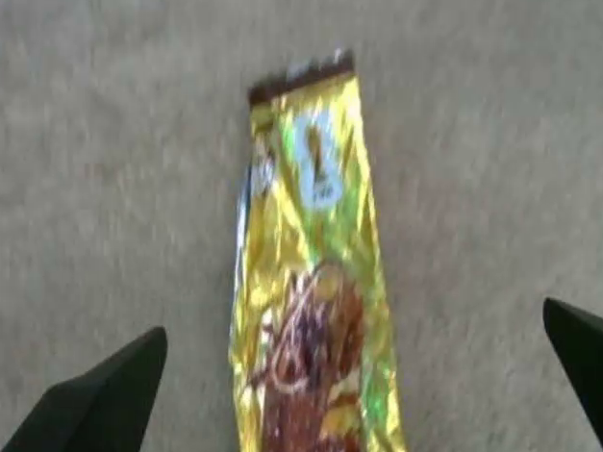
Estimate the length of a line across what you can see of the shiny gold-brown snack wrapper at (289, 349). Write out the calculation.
Real size ~ 6.9 cm
Edges: (229, 358), (391, 335)
Apparent size = sqrt((391 - 229)**2 + (358 - 335)**2) = 164 px
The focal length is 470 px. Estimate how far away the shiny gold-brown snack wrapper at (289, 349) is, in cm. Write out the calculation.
Depth = focal length * real size / apparent size = 470 * 6.9 / 164 = 19.8 cm
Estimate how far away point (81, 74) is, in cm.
20.4
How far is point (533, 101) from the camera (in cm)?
25.3
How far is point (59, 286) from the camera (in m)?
0.19
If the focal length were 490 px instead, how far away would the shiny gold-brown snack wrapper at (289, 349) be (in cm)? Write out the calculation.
Depth = focal length * real size / apparent size = 490 * 6.9 / 164 = 20.6 cm
